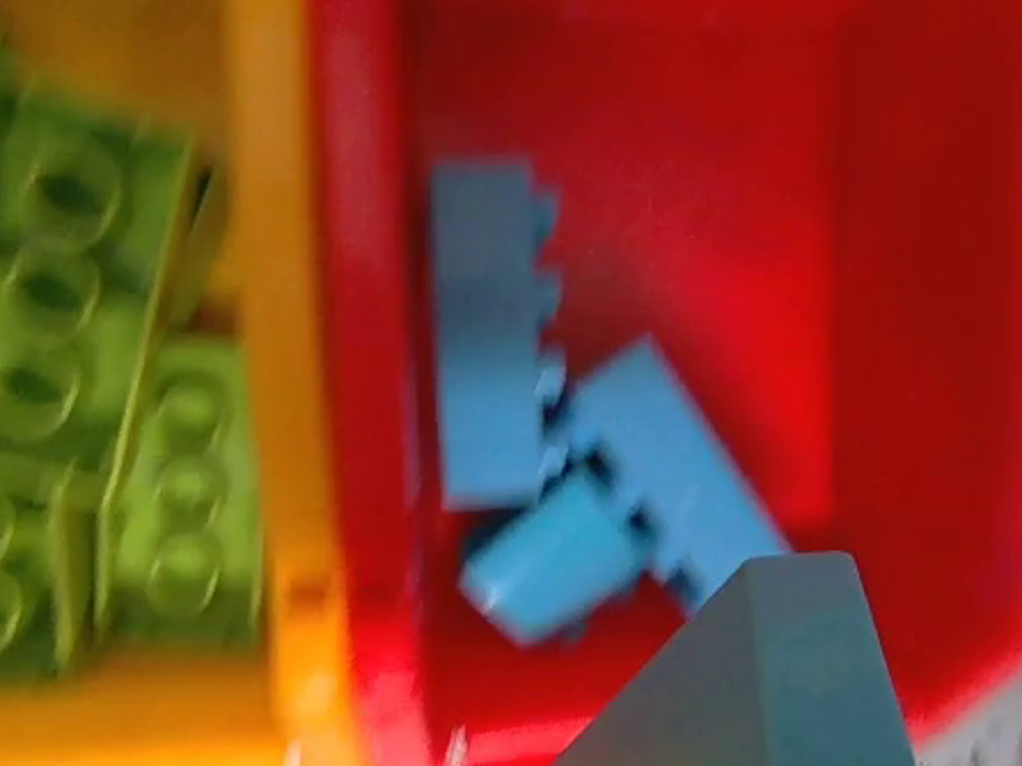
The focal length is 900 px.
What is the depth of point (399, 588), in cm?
13.2
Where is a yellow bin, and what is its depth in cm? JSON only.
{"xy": [195, 44], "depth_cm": 18.2}
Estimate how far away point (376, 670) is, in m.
0.132
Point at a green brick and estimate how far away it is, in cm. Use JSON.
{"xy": [179, 526], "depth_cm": 18.1}
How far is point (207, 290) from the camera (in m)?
0.178
